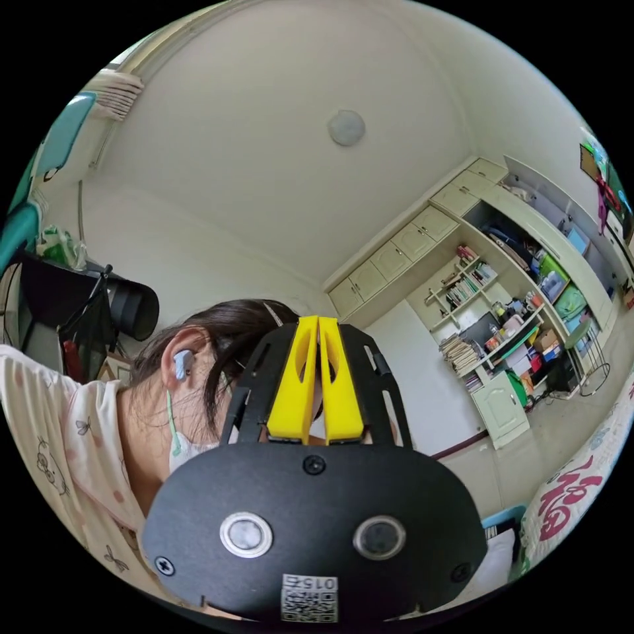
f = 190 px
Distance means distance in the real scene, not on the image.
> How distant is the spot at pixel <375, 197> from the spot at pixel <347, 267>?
3.2 feet
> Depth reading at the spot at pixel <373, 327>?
9.1 feet
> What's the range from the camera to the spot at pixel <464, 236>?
5.4 feet
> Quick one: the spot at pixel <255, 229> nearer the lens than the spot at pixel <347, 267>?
Yes
